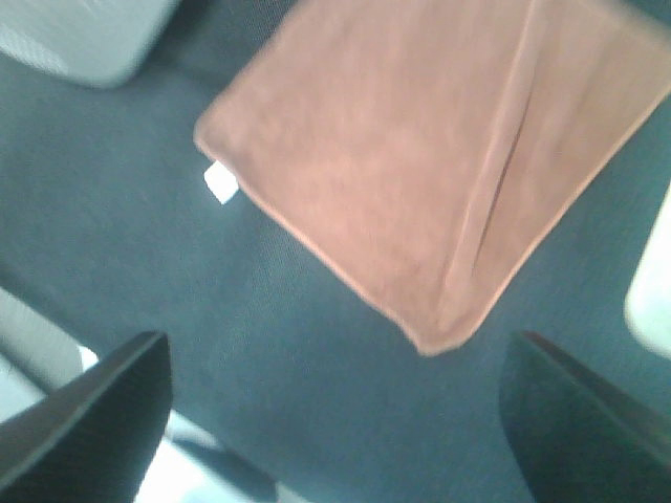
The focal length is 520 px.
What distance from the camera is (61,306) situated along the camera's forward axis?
1.712 feet

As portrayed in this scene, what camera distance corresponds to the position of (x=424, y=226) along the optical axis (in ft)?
1.509

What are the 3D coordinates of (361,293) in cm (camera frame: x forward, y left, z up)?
(45.8, -2.2, -5.3)

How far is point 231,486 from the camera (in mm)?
449

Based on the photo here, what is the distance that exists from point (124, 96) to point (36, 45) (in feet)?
0.317

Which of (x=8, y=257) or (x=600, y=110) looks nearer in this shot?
(x=600, y=110)

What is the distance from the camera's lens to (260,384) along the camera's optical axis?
0.463 metres

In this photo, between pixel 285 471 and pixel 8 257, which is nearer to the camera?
pixel 285 471

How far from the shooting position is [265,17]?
21.46 inches

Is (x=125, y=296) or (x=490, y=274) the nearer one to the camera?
(x=490, y=274)

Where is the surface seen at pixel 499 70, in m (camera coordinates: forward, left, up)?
(0.475, -0.147, 0.146)

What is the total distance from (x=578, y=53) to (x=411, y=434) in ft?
1.163

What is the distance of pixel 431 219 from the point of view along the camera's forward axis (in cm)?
46.0

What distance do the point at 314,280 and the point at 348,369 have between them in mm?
83

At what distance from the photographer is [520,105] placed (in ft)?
1.511

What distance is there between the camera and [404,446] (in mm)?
427

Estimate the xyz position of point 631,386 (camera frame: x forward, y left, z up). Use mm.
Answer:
(402, -224, -116)

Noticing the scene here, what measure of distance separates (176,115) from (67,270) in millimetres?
190

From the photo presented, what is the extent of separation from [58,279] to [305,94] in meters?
0.307

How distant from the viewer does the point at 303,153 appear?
1.641 feet

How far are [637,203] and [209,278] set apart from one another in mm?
376
